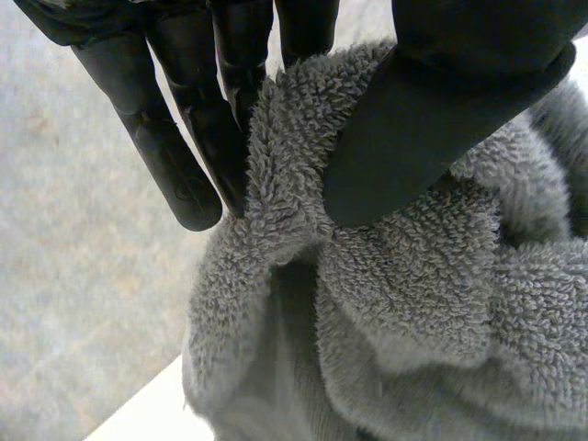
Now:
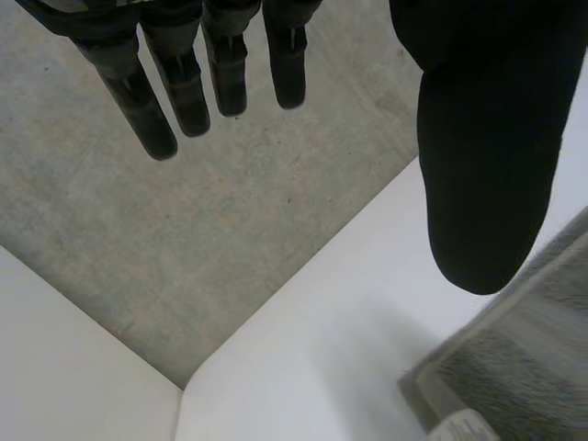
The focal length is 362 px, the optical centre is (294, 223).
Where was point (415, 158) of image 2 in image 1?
hidden
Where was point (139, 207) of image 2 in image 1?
[24, 264]
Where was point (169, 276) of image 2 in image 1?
[50, 343]
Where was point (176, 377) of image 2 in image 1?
out of view
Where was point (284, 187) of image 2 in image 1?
[191, 253]
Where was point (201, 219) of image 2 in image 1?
[97, 281]
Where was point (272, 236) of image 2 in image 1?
[174, 302]
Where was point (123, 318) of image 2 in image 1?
out of view
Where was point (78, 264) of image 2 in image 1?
out of view
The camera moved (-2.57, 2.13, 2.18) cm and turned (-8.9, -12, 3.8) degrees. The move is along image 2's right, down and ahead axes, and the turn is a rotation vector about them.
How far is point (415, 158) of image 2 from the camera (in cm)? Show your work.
Same point in image 1: hidden, so can't triangulate
Estimated depth ~ 63.3 cm
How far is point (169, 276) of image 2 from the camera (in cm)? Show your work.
Same point in image 1: (50, 343)
Lens distortion: small
Corrected for the turn = (50, 343) rotated by (8.9, 12, -3.8) degrees = (160, 285)
Parallax in x = 160 - 169 = -9 px, too small to triangulate
Estimated depth ~ 59.4 cm
